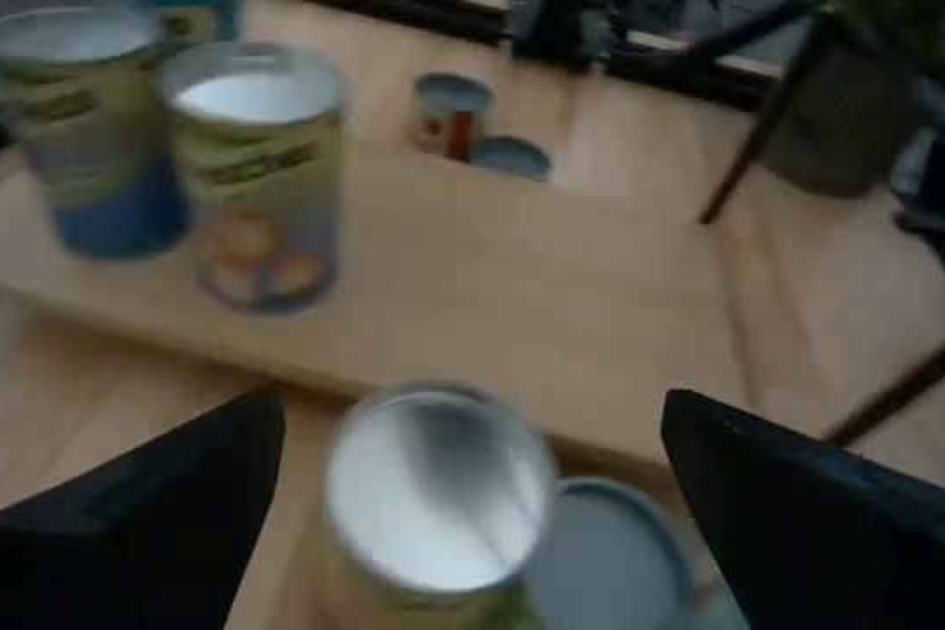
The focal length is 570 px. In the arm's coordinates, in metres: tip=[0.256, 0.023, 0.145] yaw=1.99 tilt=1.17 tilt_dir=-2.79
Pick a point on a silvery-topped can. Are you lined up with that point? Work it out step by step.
Silvery-topped can: pixel (433, 494)
Going straight down, the gripper lands at: (431, 566)
Error right in the image ≈ 0.000 m
Error up in the image ≈ 0.021 m
Image right, in the arm's axes = (cos(yaw), sin(yaw)) = (cos(1.99), sin(1.99)) = (-0.407, 0.913)
Image up, in the arm's axes = (-sin(yaw), cos(yaw)) = (-0.913, -0.407)
Move = error right × image right + error up × image up = 0.000 × (-0.407, 0.913) + 0.021 × (-0.913, -0.407) = (-0.019, -0.009) m
New position = tip + move = (0.256, 0.023) + (-0.019, -0.009) = (0.237, 0.014) m
Length of the move = √((-0.019)² + (-0.009)²) = 0.021 m
Lined up (within 0.02 m)? 0.021 ≥ 0.02, so no
